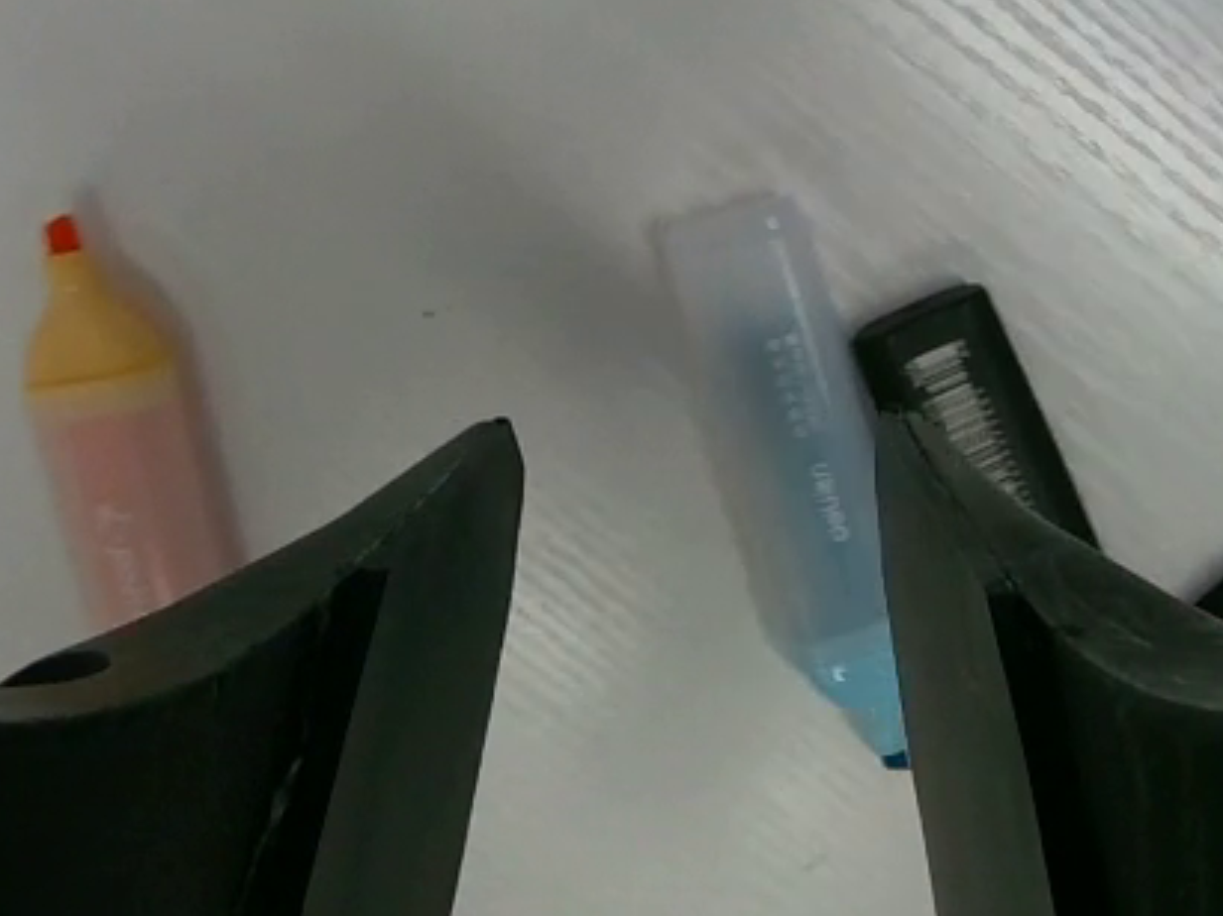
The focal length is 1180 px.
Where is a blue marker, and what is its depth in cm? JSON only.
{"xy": [781, 400], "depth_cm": 19.1}
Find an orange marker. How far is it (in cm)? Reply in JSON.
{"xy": [147, 530], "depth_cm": 18.8}
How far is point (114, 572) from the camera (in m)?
0.188
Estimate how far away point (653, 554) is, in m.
0.205
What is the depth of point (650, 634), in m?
0.208
